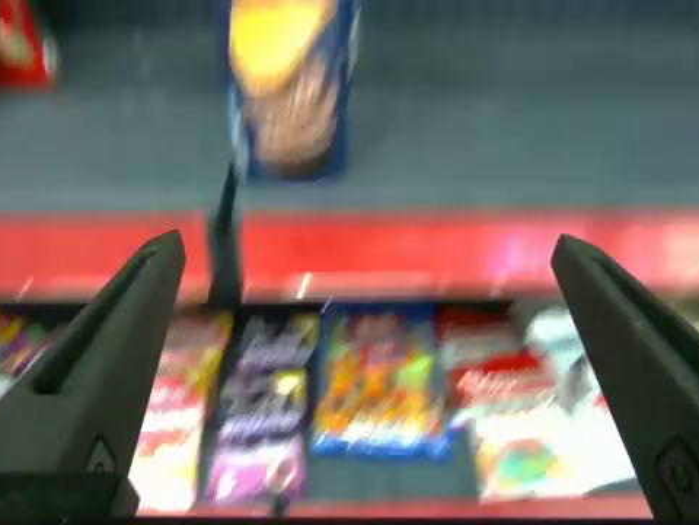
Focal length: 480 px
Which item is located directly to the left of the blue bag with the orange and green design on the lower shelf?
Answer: A dark and purple package is directly to the left of that bag.
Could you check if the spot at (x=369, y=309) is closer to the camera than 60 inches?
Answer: Yes.
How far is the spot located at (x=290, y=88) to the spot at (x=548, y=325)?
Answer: Approx. 21.4 inches.
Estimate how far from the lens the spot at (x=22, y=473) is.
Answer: Approx. 2.4 inches.
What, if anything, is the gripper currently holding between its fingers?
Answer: The gripper is not holding anything.
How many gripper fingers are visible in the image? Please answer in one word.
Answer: Two
